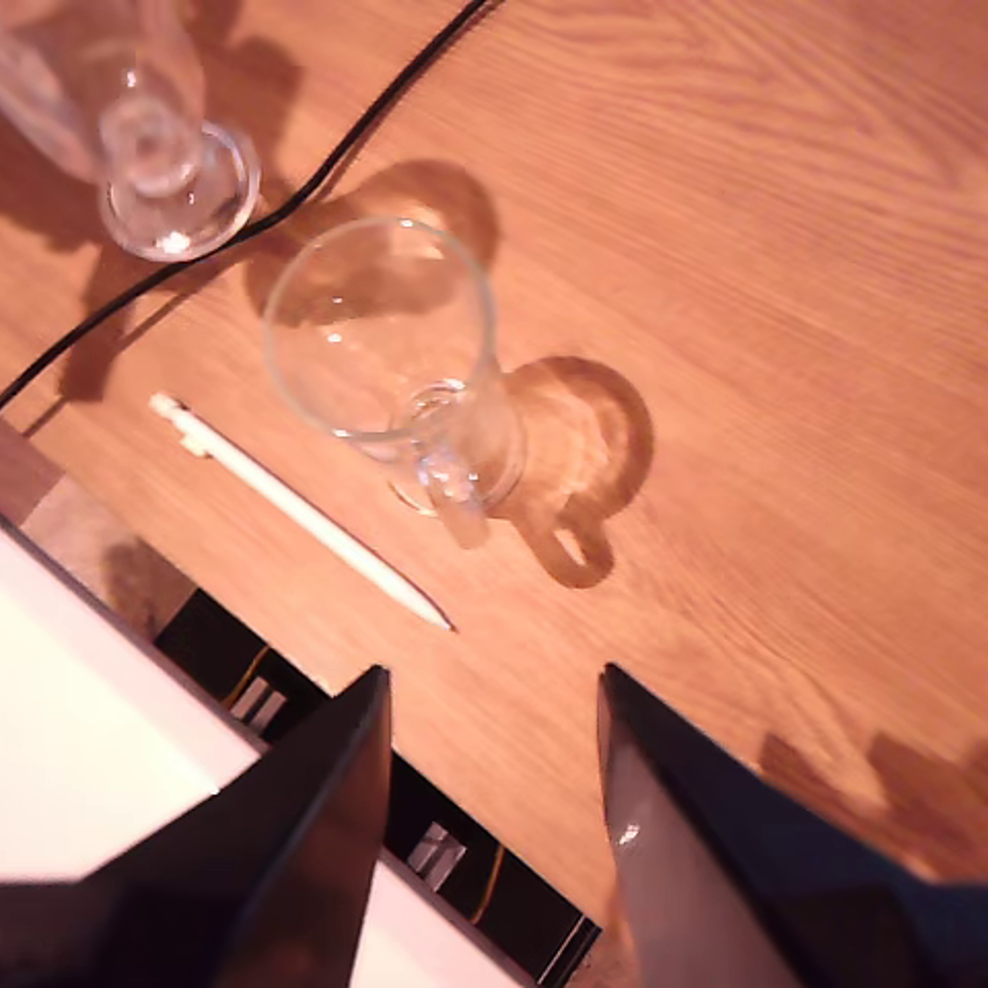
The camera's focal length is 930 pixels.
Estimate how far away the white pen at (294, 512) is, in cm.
36.9
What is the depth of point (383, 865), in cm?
32.1
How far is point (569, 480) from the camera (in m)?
0.340
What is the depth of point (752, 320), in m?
0.344
